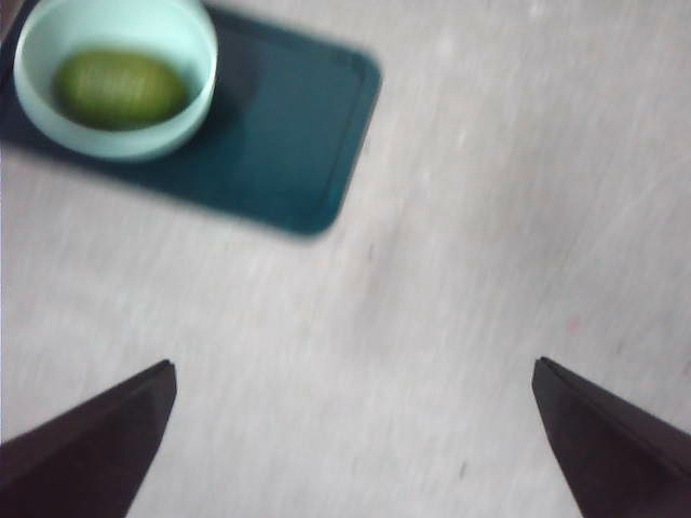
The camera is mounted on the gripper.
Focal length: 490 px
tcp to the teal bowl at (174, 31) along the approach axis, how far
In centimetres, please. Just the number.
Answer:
26.2
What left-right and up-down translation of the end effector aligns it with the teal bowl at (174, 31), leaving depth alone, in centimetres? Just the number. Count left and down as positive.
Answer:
12.3, -9.5
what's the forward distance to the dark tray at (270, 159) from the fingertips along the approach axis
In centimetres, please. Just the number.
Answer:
26.0
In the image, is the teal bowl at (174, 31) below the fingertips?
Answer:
no
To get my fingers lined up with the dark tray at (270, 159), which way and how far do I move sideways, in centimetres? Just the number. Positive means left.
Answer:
6.3
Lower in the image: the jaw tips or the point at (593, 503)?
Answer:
the point at (593, 503)
